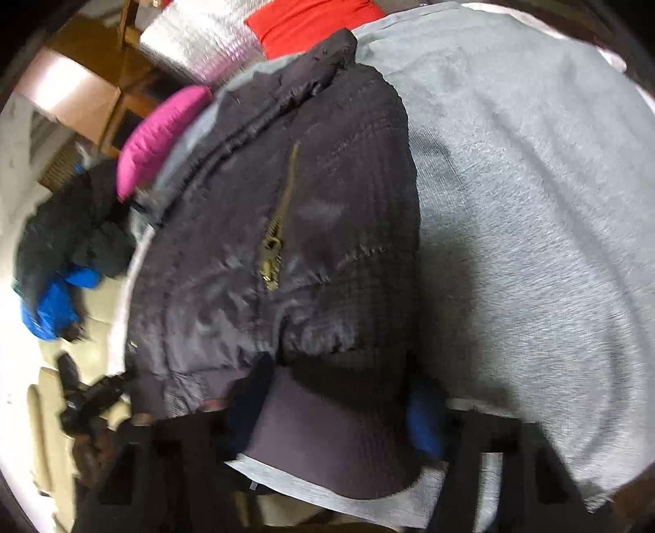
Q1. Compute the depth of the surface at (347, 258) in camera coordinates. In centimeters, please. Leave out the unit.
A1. 11.2

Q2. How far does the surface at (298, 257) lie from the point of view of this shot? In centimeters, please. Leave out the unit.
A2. 12.8

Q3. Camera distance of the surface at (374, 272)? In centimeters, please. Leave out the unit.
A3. 10.4

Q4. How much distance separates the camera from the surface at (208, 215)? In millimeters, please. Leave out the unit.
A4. 238

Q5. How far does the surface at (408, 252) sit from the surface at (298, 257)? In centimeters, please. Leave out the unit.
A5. 5.5

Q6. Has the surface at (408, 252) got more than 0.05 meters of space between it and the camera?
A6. yes

